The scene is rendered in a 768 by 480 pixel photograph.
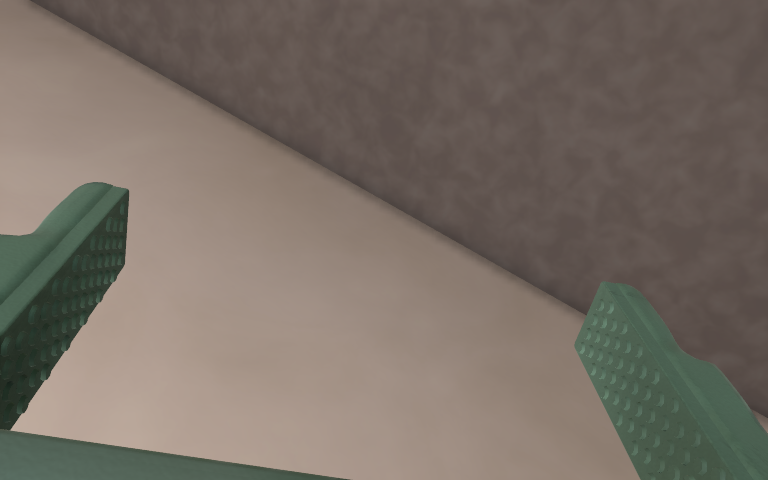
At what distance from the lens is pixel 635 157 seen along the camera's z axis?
102.5cm

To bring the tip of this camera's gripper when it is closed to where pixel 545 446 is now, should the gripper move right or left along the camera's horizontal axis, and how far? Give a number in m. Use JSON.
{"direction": "right", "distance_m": 0.235}

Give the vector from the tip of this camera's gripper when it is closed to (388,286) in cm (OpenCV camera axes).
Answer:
(1.1, 7.0, 92.8)

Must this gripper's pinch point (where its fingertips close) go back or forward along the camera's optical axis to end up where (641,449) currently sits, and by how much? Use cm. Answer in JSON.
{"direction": "back", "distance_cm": 2.8}

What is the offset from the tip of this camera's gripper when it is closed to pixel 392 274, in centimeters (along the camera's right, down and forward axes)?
(1.8, 5.2, 95.5)

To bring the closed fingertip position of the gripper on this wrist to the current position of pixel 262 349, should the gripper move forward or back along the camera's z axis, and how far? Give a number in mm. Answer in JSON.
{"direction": "forward", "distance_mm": 742}

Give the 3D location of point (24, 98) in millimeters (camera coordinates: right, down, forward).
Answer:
(-648, -255, 1159)

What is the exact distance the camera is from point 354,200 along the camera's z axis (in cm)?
124.2

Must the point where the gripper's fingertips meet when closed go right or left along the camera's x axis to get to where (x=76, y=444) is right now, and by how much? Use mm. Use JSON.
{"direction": "left", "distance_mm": 25}

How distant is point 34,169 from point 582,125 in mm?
882

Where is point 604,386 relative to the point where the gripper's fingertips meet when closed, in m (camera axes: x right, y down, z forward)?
(0.053, 0.025, -0.009)

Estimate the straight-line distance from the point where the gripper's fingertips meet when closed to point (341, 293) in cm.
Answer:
88.4

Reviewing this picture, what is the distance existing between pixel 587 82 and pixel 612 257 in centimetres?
31.0

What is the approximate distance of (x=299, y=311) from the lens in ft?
3.187

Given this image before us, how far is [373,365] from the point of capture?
3.070ft

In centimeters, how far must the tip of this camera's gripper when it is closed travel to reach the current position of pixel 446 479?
74.3

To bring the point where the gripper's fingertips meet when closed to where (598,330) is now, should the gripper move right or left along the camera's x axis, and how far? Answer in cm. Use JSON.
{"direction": "right", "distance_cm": 5.5}

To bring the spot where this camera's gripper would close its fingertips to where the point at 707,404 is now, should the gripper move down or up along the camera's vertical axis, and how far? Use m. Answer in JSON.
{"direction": "down", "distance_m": 0.022}

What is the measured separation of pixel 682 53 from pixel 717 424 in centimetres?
95.0

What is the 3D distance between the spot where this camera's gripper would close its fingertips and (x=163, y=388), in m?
0.722
